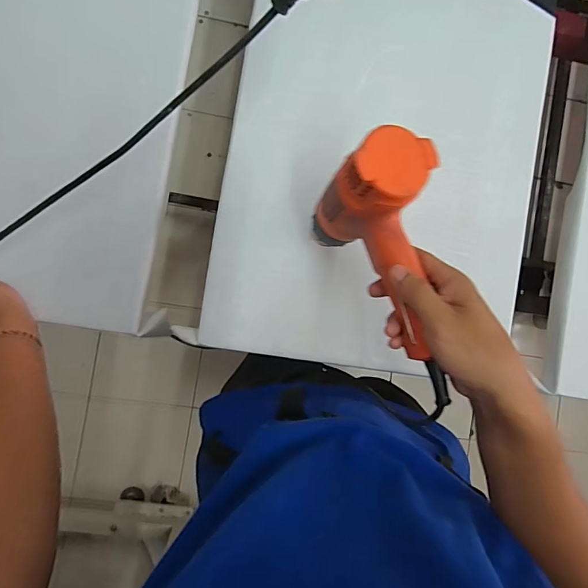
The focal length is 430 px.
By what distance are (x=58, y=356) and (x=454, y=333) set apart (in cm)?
134.7

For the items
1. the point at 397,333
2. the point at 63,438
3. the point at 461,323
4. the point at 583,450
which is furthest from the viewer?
the point at 583,450

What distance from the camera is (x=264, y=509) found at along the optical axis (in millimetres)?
310

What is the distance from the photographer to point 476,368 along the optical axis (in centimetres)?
29.9

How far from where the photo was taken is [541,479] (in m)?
0.32

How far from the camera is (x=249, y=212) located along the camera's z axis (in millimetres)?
549

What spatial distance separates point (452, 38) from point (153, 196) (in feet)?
1.43

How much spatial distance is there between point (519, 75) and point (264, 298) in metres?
0.45

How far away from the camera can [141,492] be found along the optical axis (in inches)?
57.40

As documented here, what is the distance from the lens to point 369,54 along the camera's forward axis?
532 millimetres

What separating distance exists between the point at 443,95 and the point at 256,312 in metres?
0.38

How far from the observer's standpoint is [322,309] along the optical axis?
1.851 feet

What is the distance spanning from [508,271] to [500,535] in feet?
1.10

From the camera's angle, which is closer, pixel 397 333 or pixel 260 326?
pixel 397 333

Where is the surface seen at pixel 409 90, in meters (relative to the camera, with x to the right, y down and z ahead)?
(0.154, -0.271, 0.542)

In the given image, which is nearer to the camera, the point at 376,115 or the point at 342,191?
the point at 342,191

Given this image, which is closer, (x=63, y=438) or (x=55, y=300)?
(x=55, y=300)

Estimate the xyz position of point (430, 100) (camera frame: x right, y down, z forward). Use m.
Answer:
(0.182, -0.257, 0.541)

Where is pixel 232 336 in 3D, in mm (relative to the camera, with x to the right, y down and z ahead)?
(-74, 50, 556)

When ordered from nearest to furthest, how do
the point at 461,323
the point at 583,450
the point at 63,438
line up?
the point at 461,323, the point at 63,438, the point at 583,450

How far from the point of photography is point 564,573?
328 mm

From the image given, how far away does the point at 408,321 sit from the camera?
34.1 centimetres

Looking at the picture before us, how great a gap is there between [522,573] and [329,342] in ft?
1.02
